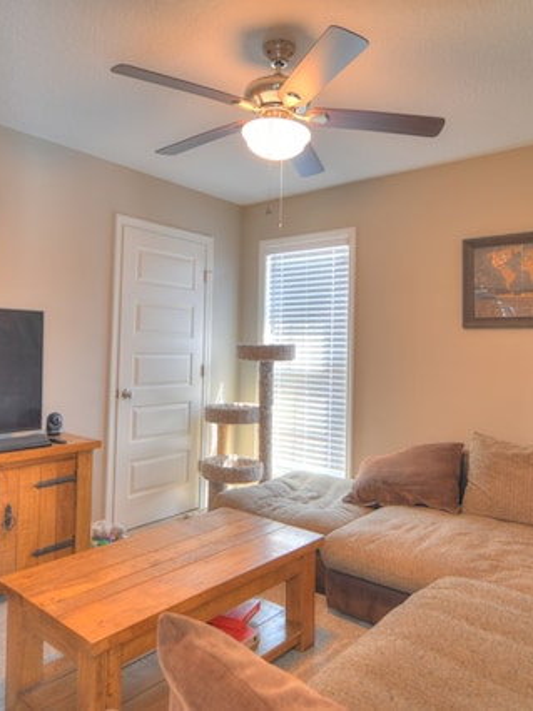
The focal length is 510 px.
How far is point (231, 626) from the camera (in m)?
2.06
